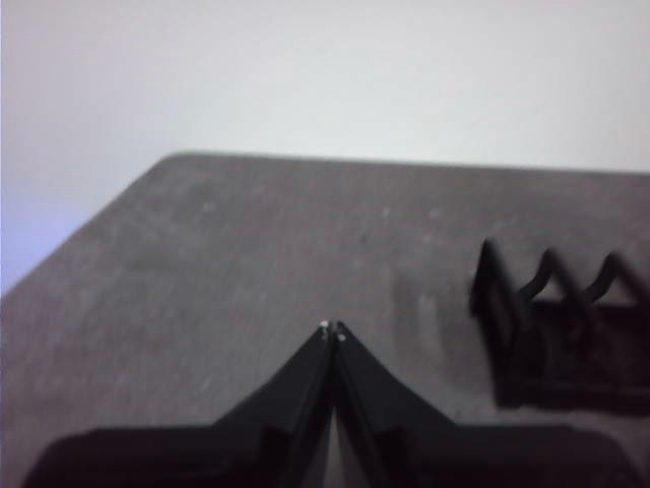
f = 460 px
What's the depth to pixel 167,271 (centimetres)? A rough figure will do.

48 centimetres

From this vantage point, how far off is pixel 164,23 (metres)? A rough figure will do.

0.72 metres

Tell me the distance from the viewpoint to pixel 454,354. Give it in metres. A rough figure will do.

0.39 metres

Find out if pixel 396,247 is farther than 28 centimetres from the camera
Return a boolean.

True

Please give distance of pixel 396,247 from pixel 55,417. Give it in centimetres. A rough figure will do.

36 centimetres

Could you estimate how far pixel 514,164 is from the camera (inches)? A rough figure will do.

31 inches

